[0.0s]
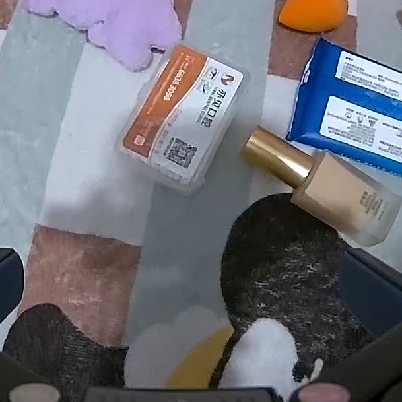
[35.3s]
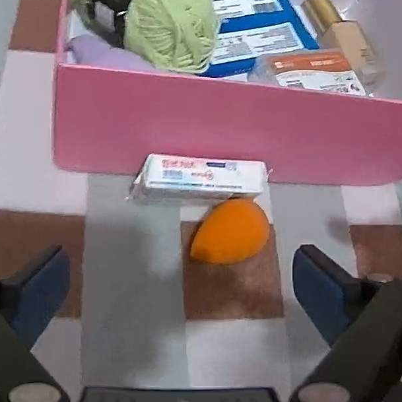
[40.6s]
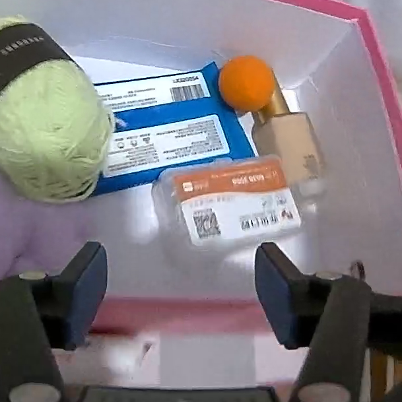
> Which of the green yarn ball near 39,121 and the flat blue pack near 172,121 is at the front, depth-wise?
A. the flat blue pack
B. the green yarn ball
B
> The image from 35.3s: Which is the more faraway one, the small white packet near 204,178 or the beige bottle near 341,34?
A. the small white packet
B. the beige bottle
B
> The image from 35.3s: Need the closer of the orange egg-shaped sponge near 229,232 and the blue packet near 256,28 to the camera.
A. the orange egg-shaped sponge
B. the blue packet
A
